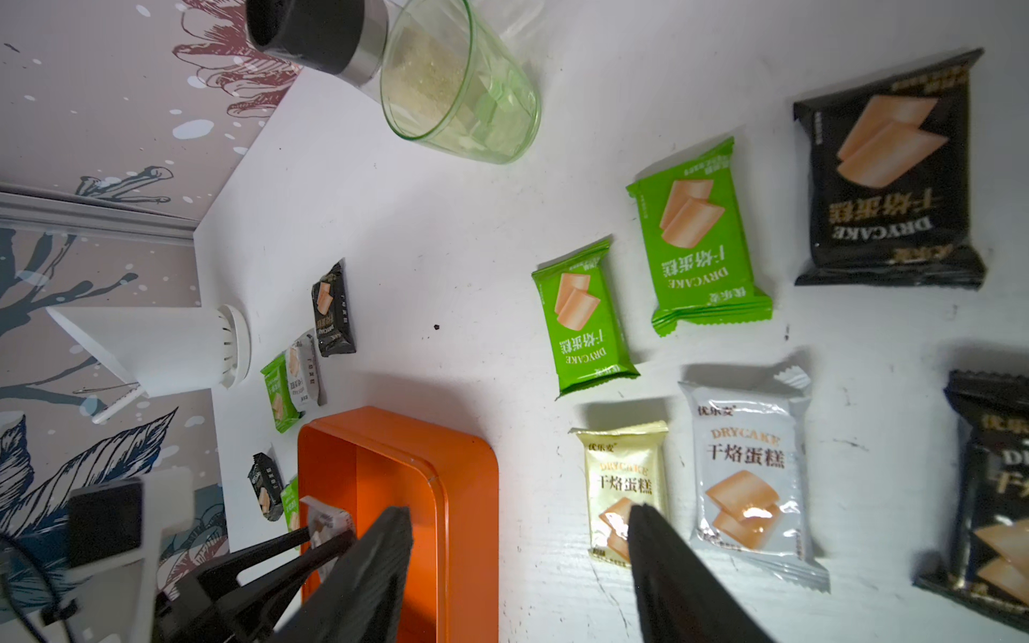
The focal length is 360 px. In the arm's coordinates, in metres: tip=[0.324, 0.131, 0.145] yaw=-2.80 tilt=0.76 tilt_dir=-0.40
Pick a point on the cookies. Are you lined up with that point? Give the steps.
Cookies: pixel (746, 473)
Where the gripper would land if lowered straight down: (646, 424)
Gap right in the image ≈ 0.045 m
Gap up in the image ≈ -0.014 m
Image right, in the arm's axes = (cos(yaw), sin(yaw)) = (cos(-2.80), sin(-2.80)) = (-0.942, -0.335)
Image up, in the arm's axes = (-sin(yaw), cos(yaw)) = (0.335, -0.942)
Move = gap right * image right + gap up * image up = 0.045 * (-0.942, -0.335) + (-0.014) * (0.335, -0.942) = (-0.047, -0.002) m
New position = tip + move = (0.324, 0.131) + (-0.047, -0.002) = (0.277, 0.129) m
Distance to move = sqrt((-0.047)^2 + (-0.002)^2) = 0.047 m
Lined up (within 0.02 m)? 0.047 >= 0.02, so no
